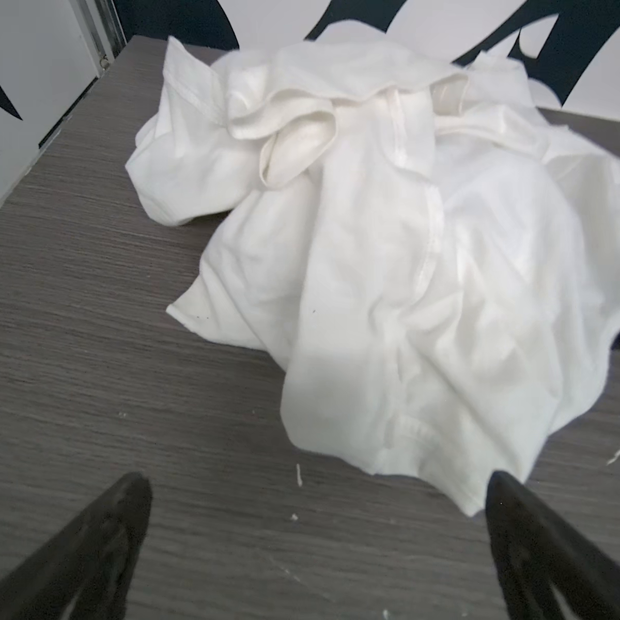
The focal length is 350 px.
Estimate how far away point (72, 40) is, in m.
0.377
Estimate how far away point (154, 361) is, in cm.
20.7
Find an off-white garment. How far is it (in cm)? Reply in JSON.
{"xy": [429, 257], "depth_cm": 14.3}
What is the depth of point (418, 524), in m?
0.177
